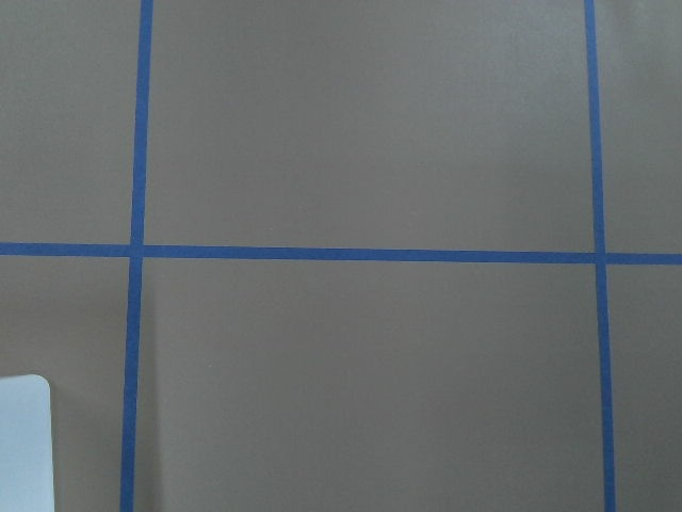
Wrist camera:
Work out how far the spot at (x=233, y=30) is from the camera's viewpoint. Tell me briefly.
It's roughly 41.6cm from the lens.
Give the 3D distance separating the spot at (x=285, y=194) and the spot at (x=200, y=289). Tell me briefly.
It comes to 10.2cm.
What's the z-distance of the spot at (x=200, y=289) from the camera? Tell me briefly.
The spot at (x=200, y=289) sits about 39.5cm away.
Straight-line distance, the spot at (x=92, y=41) to the spot at (x=306, y=406)? Tell me briefly.
About 34.3cm.
